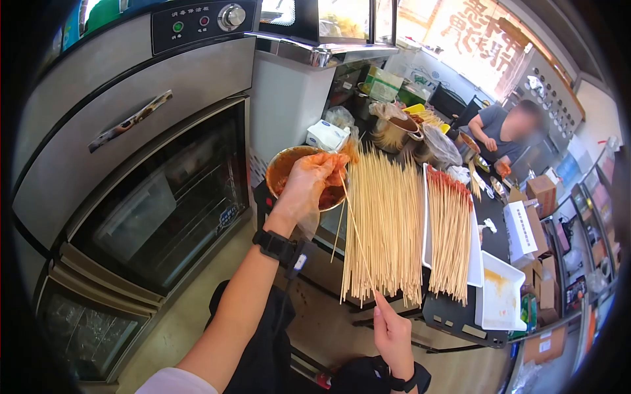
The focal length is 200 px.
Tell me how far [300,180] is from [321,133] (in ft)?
1.015

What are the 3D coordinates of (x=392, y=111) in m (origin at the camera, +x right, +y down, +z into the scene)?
(0.234, -0.276, 0.580)

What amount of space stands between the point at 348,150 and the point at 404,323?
49.7 cm

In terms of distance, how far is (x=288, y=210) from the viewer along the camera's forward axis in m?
0.277

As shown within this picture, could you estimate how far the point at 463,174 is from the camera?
0.664 meters

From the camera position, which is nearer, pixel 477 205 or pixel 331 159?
pixel 331 159

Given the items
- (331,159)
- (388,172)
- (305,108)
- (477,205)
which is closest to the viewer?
(331,159)

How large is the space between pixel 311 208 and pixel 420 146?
1.911 feet

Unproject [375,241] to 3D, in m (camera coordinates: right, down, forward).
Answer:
(0.128, 0.101, 0.448)

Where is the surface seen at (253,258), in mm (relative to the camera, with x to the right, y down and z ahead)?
(-94, 86, 267)

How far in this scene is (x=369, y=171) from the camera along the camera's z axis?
583mm

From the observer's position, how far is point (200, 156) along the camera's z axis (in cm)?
53.9

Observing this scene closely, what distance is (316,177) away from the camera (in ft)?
0.985

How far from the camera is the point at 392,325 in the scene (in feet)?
0.769

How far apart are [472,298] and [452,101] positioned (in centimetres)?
227.1

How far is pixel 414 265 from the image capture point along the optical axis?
41.4 centimetres

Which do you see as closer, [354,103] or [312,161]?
[312,161]

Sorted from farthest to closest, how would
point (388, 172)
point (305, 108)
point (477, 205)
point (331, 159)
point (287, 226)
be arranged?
point (477, 205) > point (388, 172) > point (305, 108) > point (331, 159) > point (287, 226)

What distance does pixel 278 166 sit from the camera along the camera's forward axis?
1.314ft

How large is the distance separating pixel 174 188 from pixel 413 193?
0.760 metres

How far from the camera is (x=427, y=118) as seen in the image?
3.119 ft

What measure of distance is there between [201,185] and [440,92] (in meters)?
2.452

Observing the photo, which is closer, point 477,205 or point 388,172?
point 388,172
